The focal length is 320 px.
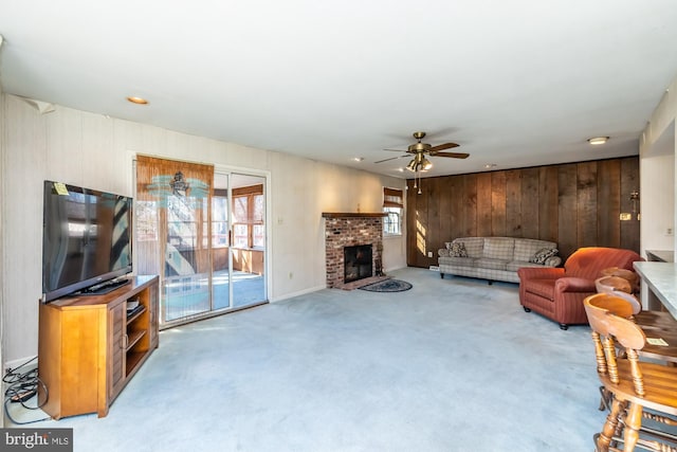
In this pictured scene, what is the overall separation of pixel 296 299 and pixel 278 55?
3.85 metres

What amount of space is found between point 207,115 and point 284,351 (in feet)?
8.32

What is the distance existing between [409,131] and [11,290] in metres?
4.27

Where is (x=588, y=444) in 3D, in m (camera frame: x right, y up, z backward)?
(1.43, -1.25, -1.80)

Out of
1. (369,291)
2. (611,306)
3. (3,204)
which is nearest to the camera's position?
(611,306)

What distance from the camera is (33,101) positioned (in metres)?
2.83

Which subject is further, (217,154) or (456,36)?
(217,154)

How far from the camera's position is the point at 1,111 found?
258cm

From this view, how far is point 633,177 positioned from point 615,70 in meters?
4.43

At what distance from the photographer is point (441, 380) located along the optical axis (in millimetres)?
2537

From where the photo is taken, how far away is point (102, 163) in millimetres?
3277

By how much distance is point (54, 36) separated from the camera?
6.16 feet

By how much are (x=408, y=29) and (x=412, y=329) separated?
303 cm

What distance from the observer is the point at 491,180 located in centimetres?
705

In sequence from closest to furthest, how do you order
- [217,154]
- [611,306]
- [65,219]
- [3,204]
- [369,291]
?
[611,306] → [65,219] → [3,204] → [217,154] → [369,291]

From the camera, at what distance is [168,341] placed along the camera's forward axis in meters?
3.39

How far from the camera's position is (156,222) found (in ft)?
12.0

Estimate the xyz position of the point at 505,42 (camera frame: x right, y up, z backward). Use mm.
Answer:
(1037, 1139, -1960)

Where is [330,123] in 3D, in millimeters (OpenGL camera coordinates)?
(-89, 1156, -3549)

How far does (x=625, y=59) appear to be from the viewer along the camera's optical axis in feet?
7.15

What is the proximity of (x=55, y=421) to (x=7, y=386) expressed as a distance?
32.5 inches

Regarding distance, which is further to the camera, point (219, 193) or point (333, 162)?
point (333, 162)

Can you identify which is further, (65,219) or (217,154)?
(217,154)
